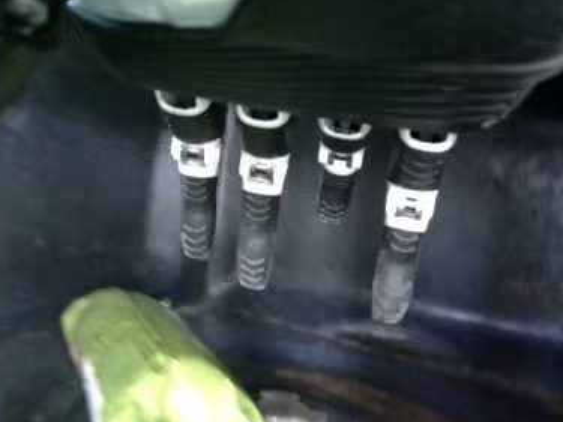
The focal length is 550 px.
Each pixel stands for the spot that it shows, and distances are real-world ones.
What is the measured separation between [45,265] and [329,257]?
18.4 cm

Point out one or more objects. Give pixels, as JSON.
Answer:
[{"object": "packet", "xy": [164, 401]}]

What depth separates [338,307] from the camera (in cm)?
36.1

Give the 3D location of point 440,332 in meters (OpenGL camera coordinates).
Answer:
(0.097, -0.075, -0.324)

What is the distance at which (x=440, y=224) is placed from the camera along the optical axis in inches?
13.21

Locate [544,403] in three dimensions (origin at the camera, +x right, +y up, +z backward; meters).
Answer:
(0.139, -0.102, -0.260)

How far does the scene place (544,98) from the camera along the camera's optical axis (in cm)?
29.5

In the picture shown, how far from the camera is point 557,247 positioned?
29.7 centimetres

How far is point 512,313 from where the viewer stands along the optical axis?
31.0cm

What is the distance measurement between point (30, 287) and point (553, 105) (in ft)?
1.03

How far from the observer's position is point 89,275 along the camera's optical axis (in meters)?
0.32

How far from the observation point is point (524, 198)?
308 mm

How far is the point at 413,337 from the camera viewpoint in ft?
1.07
